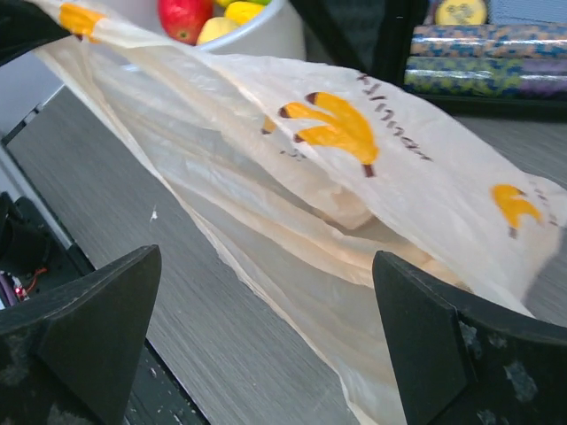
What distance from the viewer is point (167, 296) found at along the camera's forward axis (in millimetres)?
434

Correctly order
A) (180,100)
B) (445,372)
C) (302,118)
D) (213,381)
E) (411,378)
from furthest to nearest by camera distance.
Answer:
(213,381) → (180,100) → (302,118) → (411,378) → (445,372)

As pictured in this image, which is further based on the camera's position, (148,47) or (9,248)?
(9,248)

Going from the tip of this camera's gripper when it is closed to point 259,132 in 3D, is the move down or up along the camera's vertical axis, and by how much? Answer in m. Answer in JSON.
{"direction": "up", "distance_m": 0.074}

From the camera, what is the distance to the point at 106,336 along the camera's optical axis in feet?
0.34

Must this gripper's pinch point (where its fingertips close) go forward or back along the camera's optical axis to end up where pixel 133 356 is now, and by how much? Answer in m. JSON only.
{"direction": "back", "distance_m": 0.026}

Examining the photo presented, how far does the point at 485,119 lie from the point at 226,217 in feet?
0.99

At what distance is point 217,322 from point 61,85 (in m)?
0.51

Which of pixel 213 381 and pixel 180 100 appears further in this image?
pixel 213 381

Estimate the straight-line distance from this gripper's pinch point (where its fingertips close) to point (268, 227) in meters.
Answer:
0.16

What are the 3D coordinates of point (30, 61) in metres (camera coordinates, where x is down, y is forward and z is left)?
(-0.259, 0.636, 0.434)

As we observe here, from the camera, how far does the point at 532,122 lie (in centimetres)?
39.8

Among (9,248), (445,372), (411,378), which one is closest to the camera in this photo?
(445,372)

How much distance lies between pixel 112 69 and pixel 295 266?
0.665 ft

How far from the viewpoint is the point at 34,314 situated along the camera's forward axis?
81 millimetres

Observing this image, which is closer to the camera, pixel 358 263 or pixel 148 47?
pixel 148 47

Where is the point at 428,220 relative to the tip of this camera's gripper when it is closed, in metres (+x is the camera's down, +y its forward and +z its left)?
(-0.013, 0.050, -0.082)

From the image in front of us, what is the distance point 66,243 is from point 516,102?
1.807 ft

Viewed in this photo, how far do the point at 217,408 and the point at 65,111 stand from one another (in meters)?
0.51

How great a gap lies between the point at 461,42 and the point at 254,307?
35.1 centimetres

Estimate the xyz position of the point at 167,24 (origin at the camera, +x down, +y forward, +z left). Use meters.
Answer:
(-0.258, 0.518, 0.159)

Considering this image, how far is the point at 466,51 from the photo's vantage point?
0.40m

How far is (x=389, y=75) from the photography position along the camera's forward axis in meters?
0.42

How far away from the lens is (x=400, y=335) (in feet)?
0.39

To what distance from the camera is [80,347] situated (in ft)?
0.29

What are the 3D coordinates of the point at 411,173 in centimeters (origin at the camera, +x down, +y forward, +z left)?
(-2.1, 21.3, -7.0)

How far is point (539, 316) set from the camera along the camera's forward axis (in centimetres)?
33.6
